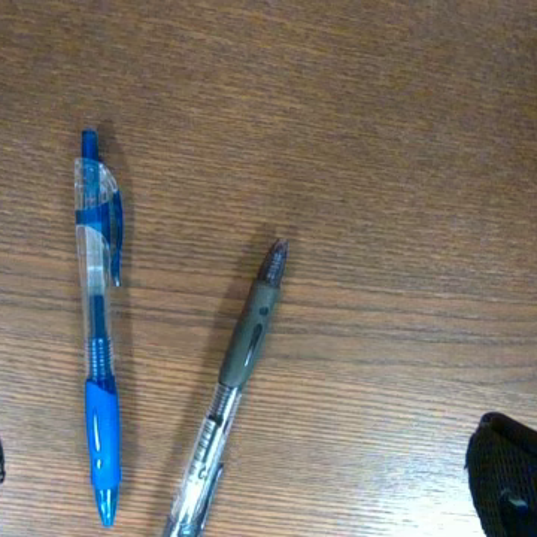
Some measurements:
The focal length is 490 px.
Suppose a haze effect is added that grows stronger toward the bottom of the picture; which of the grey pen at [203, 472] or the blue pen at [97, 191] looks hazier?
Answer:
the grey pen
Rotate the picture 270 degrees clockwise. Does the blue pen at [97, 191] end up below or above the grey pen at [203, 472]?
Answer:
below
An arrow drawn on the photo from the blue pen at [97, 191] to the grey pen at [203, 472] points which way horizontally, right or left?
Answer:
right
